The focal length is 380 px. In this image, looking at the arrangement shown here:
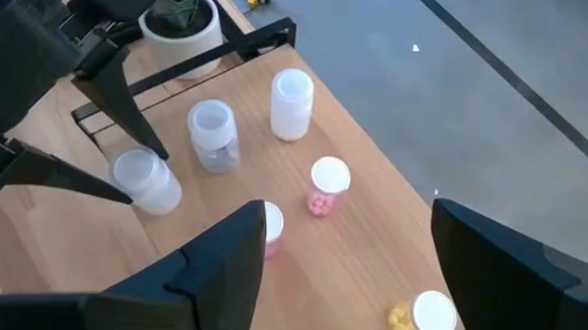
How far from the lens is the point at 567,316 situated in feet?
0.181

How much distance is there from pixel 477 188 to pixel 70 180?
4.828ft

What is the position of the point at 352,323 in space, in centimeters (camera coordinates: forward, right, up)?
(27.5, 4.3, -11.4)

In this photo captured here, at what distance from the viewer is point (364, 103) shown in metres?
1.574

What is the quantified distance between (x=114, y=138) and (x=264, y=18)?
1571mm

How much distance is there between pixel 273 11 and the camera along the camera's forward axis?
69.65 inches

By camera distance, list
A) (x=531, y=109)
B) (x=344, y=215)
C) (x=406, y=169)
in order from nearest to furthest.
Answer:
1. (x=344, y=215)
2. (x=406, y=169)
3. (x=531, y=109)

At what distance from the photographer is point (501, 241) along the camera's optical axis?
0.245 ft

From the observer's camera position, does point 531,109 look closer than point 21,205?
No

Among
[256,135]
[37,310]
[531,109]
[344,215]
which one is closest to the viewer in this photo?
[37,310]

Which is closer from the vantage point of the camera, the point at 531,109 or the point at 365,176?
the point at 365,176

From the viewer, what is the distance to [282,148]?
33.3 centimetres

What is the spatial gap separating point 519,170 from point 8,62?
1.669m

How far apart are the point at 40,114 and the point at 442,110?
4.783 feet

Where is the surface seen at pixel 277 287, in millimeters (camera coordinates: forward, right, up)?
(281, -12, -89)

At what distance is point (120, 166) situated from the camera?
10.24 inches

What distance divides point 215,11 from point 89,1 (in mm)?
290

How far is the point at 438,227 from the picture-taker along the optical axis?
100mm

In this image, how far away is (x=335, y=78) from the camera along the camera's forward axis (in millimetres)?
1619

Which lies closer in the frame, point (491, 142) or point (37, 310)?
point (37, 310)

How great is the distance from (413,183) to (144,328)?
4.794 ft

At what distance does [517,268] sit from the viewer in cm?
6.6

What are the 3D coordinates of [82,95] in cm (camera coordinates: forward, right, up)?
(51.2, -27.9, 9.3)
